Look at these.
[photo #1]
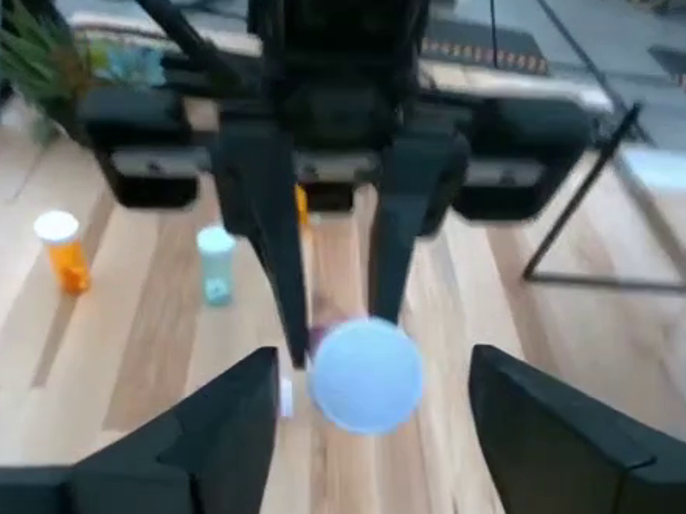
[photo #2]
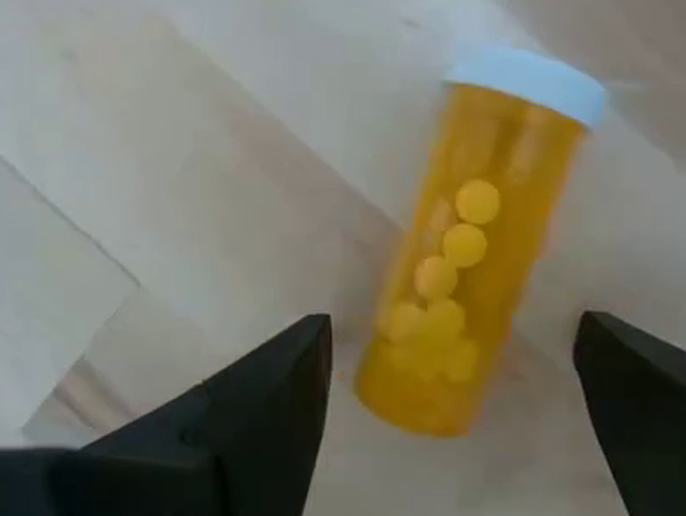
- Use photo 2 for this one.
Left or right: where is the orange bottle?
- right
